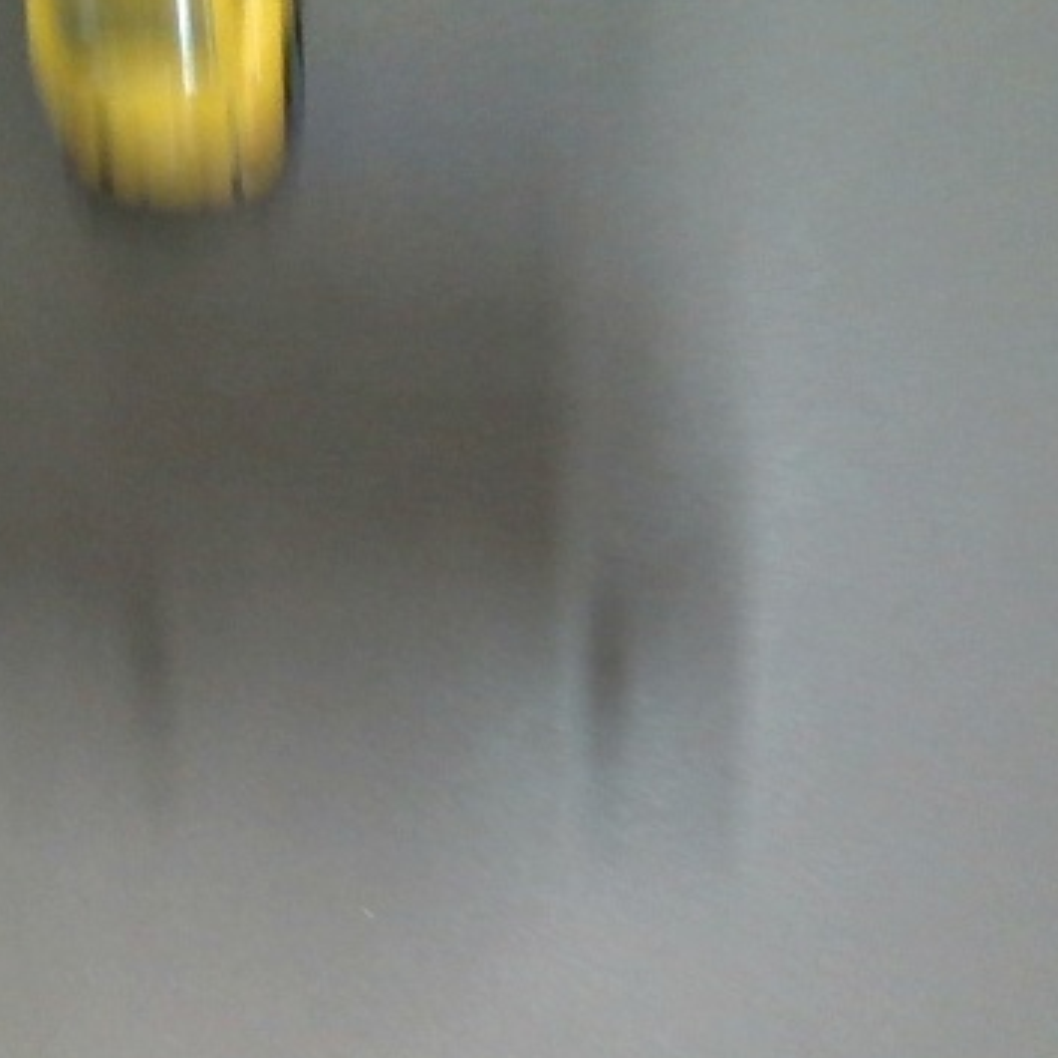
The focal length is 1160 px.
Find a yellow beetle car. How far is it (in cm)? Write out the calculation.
Location: (165, 70)
Edge pixels: (37, 89), (300, 89)
Span in the image = 300 - 37 = 263 px
True span ≈ 4.5 cm
Distance from the camera = focal length · true span / span in the image = 1160 · 4.5 / 263 = 19.8 cm
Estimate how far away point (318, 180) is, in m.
0.20
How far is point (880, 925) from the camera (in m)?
0.24
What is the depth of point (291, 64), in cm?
19.7
